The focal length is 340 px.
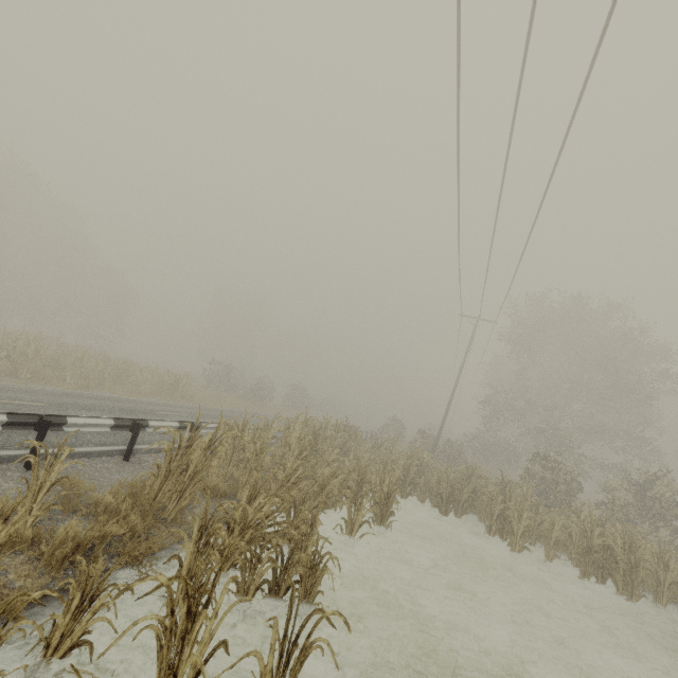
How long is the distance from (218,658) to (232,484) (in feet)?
14.2

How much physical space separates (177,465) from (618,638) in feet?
32.8

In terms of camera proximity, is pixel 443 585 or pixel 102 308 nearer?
pixel 443 585

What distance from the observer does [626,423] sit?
2678 cm

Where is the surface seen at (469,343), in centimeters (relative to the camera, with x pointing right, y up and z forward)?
(1022, -37, 2648)

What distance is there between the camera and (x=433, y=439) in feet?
88.7

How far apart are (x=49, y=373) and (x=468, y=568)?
18323mm

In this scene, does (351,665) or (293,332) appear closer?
(351,665)

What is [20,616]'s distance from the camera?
3.29m

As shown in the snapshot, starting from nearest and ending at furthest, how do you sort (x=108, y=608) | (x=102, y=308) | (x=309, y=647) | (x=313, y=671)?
(x=309, y=647) → (x=108, y=608) → (x=313, y=671) → (x=102, y=308)

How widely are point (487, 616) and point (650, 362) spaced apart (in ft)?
95.1

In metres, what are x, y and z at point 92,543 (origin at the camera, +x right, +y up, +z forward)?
(-3.29, -2.74, 4.53)

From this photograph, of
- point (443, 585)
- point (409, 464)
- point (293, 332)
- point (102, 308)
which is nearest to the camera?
point (443, 585)

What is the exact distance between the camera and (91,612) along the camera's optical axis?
10.2ft

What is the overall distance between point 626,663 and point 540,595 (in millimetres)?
1963

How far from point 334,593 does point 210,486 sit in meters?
3.23

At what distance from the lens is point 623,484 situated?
51.9ft

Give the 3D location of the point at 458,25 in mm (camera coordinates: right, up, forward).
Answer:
(2401, 6305, 6828)

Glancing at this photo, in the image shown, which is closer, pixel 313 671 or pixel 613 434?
pixel 313 671

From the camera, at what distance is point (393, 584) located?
290 inches

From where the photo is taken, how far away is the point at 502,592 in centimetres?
830
